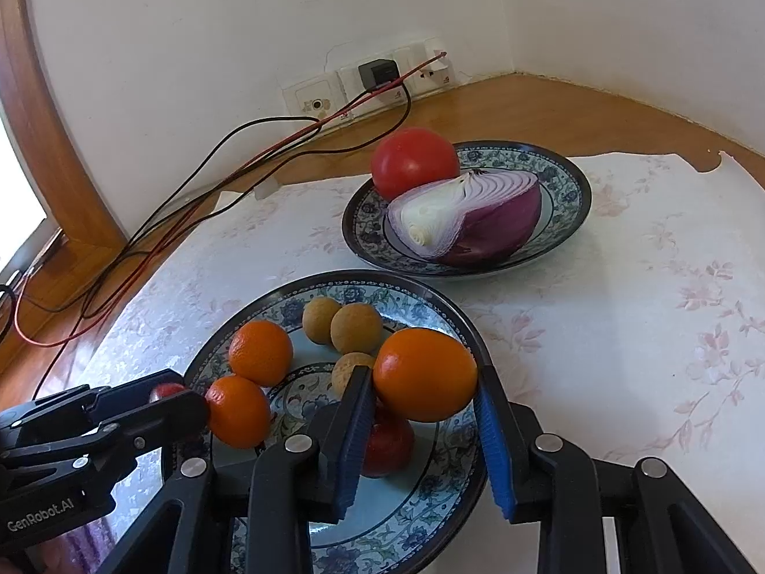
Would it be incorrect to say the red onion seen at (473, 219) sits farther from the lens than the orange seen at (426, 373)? no
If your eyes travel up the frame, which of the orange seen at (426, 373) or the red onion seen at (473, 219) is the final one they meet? the red onion
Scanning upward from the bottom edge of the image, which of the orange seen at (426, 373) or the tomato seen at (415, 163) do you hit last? the tomato
